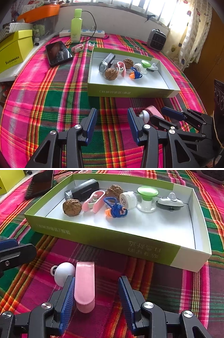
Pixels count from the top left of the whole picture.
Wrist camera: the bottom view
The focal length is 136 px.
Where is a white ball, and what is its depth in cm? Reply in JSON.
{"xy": [64, 271], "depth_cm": 12.7}
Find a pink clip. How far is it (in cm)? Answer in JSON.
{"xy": [84, 287], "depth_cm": 11.2}
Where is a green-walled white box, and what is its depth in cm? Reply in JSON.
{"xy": [103, 239], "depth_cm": 14.7}
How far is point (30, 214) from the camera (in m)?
0.171
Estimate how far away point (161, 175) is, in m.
0.288
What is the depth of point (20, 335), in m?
0.062
